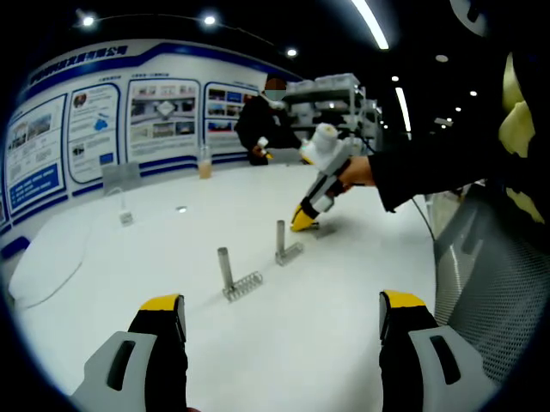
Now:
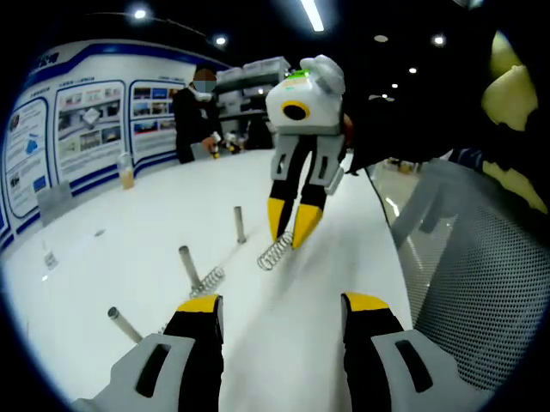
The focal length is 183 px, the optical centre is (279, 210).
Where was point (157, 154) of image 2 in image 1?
[230, 153]
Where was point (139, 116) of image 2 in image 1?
[213, 115]
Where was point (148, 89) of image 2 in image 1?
[222, 92]
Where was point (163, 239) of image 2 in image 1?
[248, 221]
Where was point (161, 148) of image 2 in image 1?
[234, 149]
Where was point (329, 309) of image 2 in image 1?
[376, 286]
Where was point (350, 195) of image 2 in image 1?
[406, 213]
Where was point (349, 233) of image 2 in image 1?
[399, 241]
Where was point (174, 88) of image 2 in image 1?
[248, 94]
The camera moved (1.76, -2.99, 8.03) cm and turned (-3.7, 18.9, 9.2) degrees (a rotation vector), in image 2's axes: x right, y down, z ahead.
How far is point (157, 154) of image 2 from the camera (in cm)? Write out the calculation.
In image 1: (230, 153)
Lens distortion: too large to triangulate
Estimated depth ≈ 190.0 cm
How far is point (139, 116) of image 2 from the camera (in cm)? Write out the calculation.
In image 1: (213, 115)
Lens distortion: too large to triangulate
Estimated depth ≈ 147.8 cm
